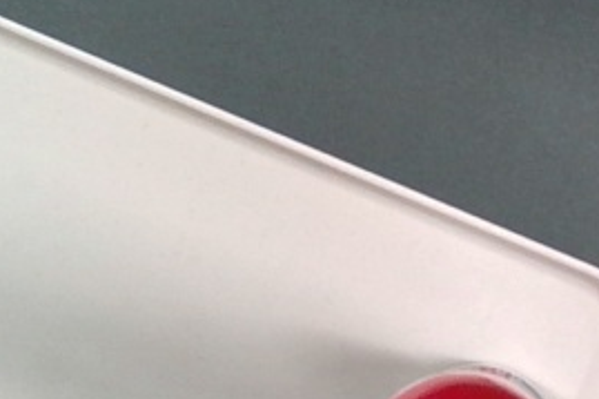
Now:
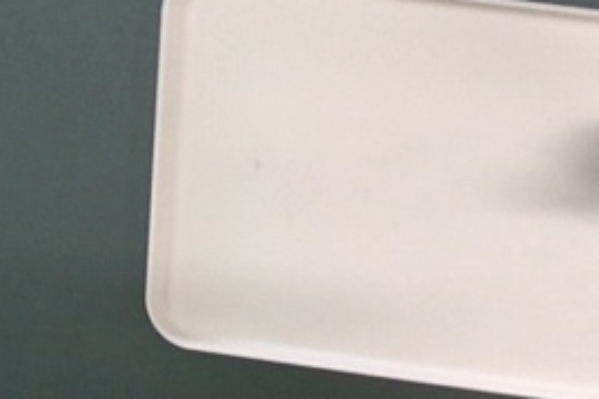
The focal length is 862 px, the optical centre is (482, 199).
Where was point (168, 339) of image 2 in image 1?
out of view
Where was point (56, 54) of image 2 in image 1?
out of view
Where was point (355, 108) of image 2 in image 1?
out of view
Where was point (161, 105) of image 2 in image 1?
out of view
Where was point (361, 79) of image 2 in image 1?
out of view
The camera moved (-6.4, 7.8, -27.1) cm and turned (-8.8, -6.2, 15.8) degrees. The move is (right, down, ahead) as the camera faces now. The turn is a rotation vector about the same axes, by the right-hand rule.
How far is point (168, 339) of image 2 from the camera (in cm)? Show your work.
Match in image 1: out of view, so can't triangulate
Depth by eye ≈ 61.9 cm
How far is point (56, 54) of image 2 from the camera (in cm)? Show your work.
Match in image 1: out of view, so can't triangulate
Depth by eye ≈ 59.0 cm
